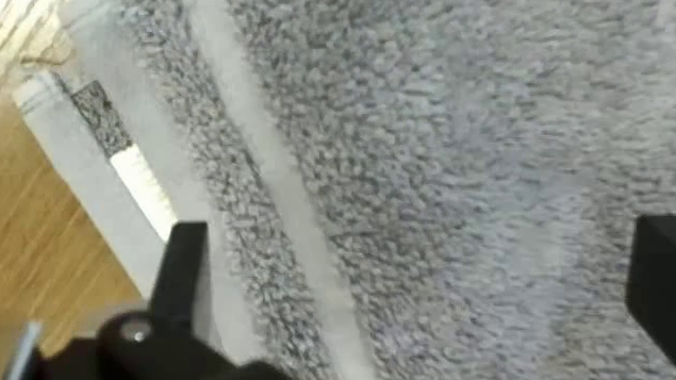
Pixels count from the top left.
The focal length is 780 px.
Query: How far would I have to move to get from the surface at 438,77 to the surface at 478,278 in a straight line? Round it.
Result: My estimate is 2 inches.
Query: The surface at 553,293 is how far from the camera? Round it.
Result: Roughly 8 inches from the viewpoint.
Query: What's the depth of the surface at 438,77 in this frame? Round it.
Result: Roughly 7 inches from the viewpoint.
